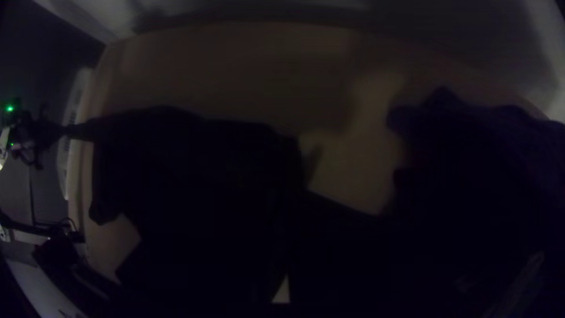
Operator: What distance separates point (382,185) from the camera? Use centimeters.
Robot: 16.2 centimeters
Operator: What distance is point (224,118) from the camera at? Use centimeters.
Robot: 22.5 centimeters
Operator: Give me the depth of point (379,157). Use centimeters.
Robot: 16.8 centimeters
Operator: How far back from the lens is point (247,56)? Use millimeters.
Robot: 235 millimeters
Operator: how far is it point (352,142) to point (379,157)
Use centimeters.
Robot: 2.9 centimeters
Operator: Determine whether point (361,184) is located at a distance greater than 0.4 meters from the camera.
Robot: Nope
